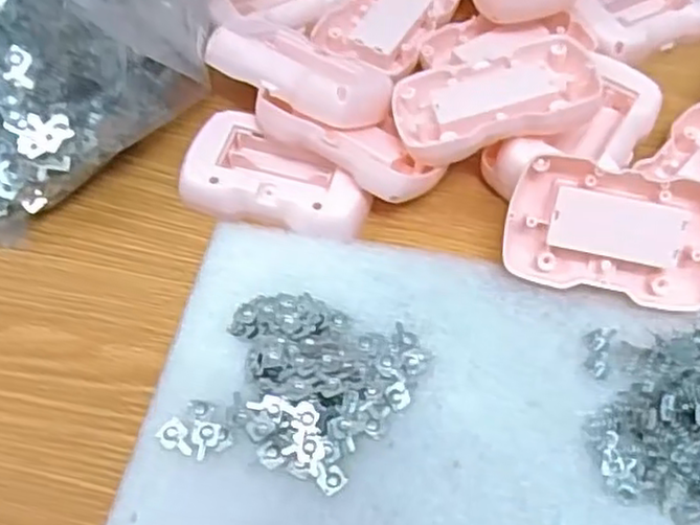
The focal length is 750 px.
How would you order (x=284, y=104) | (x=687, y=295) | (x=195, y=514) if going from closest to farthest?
(x=195, y=514), (x=687, y=295), (x=284, y=104)

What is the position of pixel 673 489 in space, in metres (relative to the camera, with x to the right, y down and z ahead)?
(0.118, 0.083, 0.271)

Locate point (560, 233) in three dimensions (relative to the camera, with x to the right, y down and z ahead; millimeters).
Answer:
(88, -12, 310)

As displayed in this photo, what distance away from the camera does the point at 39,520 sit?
0.274 m

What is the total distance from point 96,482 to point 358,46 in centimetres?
24.4

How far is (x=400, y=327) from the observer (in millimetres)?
307

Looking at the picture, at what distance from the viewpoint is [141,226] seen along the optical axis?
341 millimetres

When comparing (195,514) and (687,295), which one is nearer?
(195,514)

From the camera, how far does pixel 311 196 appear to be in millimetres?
331

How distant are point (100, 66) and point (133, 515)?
19.0cm

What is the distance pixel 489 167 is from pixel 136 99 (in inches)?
6.45

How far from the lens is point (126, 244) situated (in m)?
0.335

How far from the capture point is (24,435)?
0.291 meters

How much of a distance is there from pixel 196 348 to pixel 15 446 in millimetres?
77

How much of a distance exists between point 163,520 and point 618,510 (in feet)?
0.538

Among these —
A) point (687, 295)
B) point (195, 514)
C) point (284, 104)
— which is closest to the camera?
point (195, 514)

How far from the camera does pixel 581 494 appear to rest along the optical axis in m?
0.275

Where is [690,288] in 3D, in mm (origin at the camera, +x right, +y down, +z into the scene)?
(142, 11, 310)

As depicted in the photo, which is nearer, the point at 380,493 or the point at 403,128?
the point at 380,493

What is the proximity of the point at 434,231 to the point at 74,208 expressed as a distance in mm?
166

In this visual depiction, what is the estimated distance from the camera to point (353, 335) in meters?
0.302

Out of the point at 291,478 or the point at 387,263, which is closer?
the point at 291,478

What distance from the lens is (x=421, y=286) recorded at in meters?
0.320
